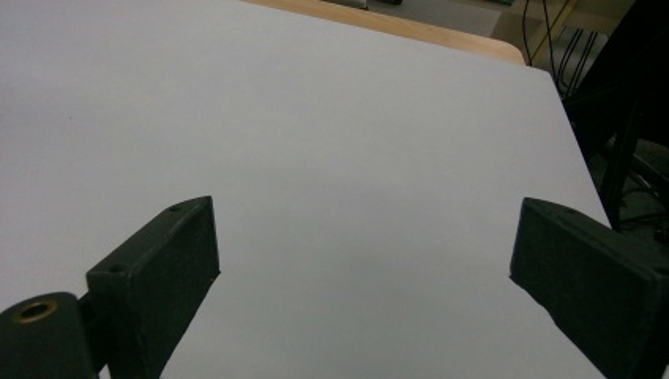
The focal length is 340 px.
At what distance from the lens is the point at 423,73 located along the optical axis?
30.4 cm

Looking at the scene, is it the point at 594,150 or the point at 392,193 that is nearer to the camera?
the point at 392,193

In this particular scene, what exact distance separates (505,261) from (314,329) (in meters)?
0.112

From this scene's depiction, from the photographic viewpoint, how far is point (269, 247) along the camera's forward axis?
17.5 cm

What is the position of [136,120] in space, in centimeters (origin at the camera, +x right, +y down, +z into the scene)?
(-12.9, -4.6, 22.4)

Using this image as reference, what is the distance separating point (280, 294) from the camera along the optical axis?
160 mm

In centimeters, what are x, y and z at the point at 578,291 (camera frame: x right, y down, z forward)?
(5.4, 2.2, 7.5)

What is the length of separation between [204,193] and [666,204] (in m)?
1.363

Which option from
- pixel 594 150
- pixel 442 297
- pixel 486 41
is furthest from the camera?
pixel 594 150

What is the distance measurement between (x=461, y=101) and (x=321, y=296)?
0.206m

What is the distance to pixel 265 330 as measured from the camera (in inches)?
5.86

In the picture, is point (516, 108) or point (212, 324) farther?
point (516, 108)

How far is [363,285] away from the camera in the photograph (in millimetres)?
169

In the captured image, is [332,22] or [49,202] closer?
[49,202]

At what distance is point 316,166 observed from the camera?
216mm

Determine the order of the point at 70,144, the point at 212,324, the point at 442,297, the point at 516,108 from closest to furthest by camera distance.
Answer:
the point at 212,324
the point at 442,297
the point at 70,144
the point at 516,108

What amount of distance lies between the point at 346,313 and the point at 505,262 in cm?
9.5

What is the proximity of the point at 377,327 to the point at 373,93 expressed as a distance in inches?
7.26

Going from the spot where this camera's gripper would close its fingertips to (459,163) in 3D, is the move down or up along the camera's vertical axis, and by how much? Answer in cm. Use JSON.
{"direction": "up", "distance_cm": 2.7}

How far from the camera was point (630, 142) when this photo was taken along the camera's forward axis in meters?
0.890

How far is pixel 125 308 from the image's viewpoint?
0.199ft

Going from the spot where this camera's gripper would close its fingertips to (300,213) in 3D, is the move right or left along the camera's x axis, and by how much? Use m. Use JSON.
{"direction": "left", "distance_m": 0.027}

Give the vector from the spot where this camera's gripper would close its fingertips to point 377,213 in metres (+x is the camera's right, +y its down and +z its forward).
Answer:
(0.017, 0.005, 0.086)

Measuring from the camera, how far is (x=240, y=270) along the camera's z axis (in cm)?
16.6

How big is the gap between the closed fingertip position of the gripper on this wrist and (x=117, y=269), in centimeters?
7.0

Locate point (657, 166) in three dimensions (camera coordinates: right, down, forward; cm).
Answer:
(99.9, -7.3, 104.8)

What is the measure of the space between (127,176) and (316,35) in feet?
0.708
